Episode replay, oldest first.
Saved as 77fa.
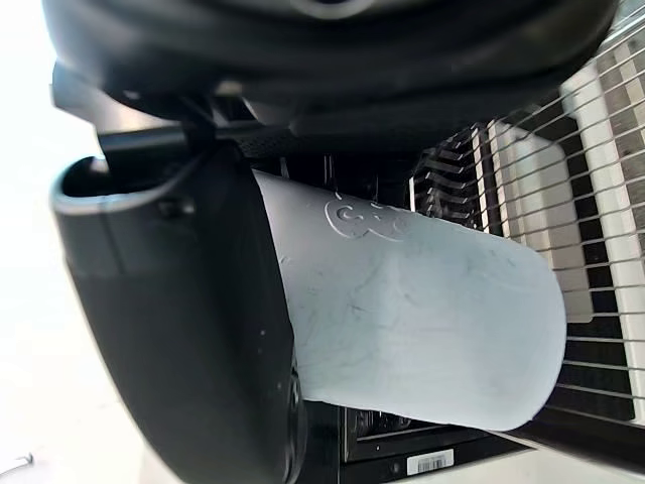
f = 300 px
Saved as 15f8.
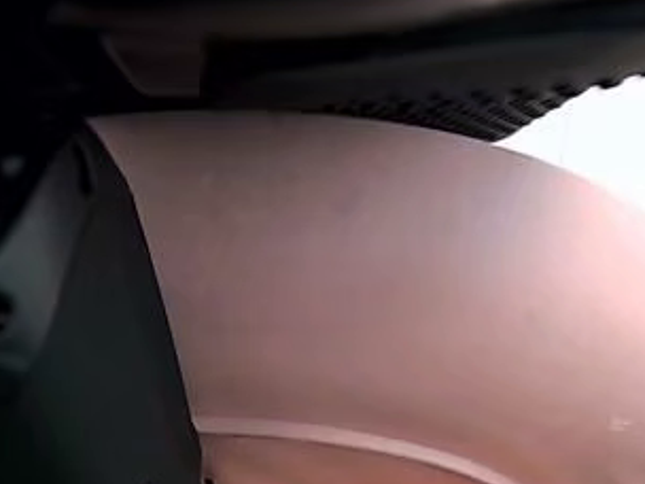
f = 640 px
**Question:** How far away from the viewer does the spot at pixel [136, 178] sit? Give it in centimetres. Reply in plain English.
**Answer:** About 7 cm from the camera.

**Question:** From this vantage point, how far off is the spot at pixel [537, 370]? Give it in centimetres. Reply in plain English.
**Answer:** About 8 cm from the camera.

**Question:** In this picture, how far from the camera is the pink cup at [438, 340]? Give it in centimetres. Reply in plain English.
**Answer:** Roughly 8 cm.

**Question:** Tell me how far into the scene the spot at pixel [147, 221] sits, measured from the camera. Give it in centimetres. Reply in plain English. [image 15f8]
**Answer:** 7 cm from the camera.

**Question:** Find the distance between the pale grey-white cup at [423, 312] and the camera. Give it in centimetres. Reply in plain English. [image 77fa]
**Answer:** The camera is 8 cm from the pale grey-white cup at [423, 312].

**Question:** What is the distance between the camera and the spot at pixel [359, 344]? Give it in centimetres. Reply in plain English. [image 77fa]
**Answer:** Roughly 8 cm from the viewpoint.

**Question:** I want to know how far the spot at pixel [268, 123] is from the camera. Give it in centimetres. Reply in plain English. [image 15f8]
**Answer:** Roughly 7 cm.

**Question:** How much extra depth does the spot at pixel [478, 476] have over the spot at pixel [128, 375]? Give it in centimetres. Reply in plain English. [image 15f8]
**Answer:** 4 cm.

